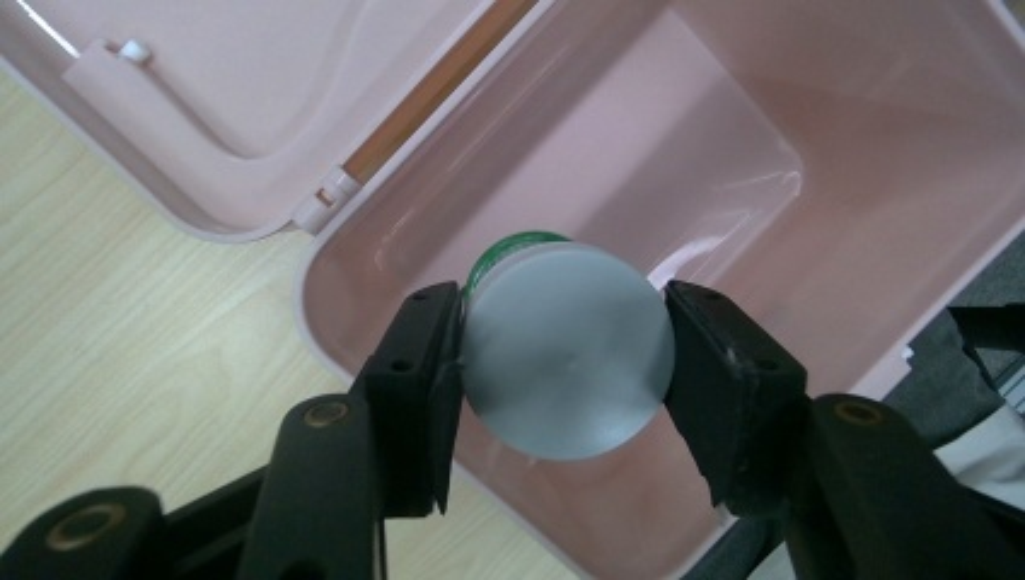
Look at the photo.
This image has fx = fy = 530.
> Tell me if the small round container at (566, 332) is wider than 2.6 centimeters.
yes
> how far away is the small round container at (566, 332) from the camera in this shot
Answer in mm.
That's 93 millimeters.
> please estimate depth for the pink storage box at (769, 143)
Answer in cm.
About 28.3 centimeters from the camera.
